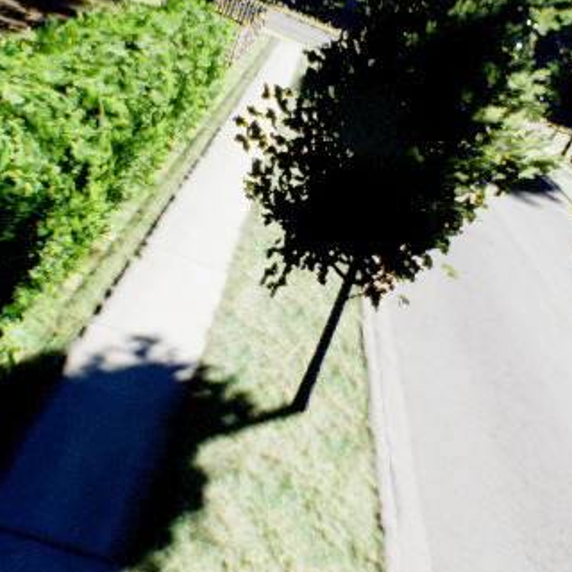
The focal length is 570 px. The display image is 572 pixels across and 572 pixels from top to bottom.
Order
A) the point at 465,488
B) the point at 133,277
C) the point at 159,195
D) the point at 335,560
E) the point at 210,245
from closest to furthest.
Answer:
the point at 335,560
the point at 465,488
the point at 133,277
the point at 210,245
the point at 159,195

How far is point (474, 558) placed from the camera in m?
5.48

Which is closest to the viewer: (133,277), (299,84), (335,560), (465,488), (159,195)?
(335,560)

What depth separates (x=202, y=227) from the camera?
8385 millimetres

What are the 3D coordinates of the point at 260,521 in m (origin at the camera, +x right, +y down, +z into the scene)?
(-0.19, 1.82, 4.85)

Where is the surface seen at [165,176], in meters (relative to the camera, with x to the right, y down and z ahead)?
(-2.01, -1.90, 9.53)

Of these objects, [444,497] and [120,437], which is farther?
[444,497]

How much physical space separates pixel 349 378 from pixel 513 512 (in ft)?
7.02

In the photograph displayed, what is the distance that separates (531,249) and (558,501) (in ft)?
27.6

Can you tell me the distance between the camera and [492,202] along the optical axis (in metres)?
15.9

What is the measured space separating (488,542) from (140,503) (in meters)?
3.30

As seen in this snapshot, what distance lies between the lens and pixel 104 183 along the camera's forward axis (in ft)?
20.4

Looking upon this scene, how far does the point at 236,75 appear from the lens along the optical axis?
17228 millimetres

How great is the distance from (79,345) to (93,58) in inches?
134

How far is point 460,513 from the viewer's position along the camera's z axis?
586 cm

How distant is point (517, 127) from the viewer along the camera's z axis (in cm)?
451

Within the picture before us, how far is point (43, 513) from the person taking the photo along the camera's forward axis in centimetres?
429

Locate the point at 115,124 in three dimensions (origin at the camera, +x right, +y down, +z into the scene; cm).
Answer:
(-174, -169, 576)

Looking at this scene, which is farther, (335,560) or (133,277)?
(133,277)

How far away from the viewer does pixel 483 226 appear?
45.2ft

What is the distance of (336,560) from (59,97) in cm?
486

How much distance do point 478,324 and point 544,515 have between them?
11.7 ft

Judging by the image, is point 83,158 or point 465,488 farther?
point 465,488
